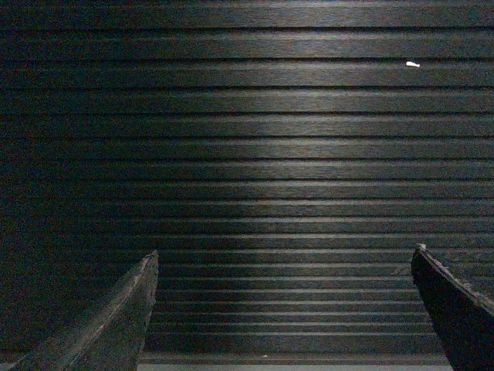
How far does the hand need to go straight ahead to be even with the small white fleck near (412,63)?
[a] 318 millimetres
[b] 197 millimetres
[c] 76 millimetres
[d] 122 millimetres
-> [b]
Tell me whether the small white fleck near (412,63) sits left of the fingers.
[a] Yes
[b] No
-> [b]
